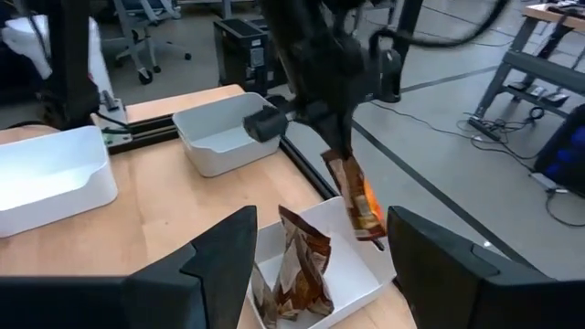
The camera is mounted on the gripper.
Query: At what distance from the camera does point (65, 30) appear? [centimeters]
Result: 41
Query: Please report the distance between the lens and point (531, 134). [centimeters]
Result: 225
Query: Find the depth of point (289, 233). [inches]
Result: 15
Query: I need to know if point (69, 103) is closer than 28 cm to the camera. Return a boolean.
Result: false
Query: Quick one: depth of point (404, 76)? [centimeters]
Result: 295
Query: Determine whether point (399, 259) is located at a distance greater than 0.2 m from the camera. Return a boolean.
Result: false
